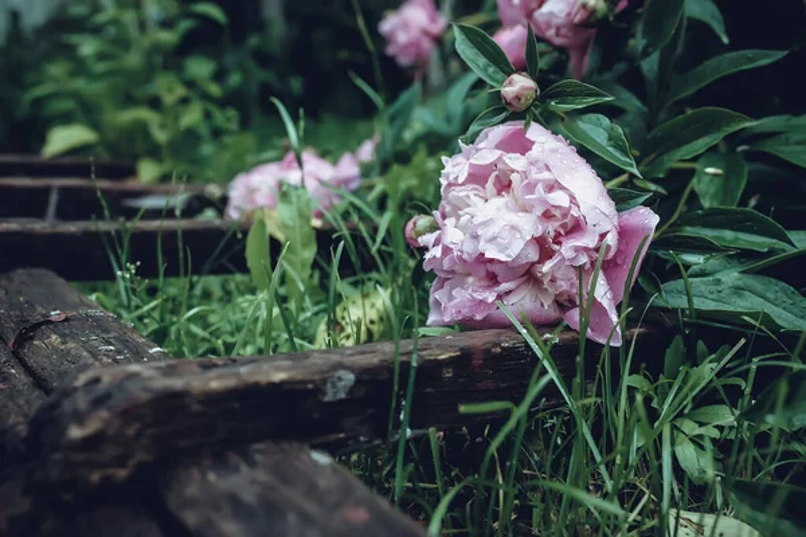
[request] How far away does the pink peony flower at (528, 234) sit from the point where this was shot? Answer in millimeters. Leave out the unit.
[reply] 783
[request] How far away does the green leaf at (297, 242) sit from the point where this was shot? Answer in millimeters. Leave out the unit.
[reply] 1043
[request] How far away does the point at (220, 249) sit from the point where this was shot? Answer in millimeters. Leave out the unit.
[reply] 1091
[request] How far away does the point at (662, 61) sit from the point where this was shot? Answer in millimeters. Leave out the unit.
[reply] 937
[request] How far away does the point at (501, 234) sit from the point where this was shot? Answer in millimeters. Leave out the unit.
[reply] 787
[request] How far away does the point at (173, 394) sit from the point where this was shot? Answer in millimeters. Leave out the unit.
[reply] 641
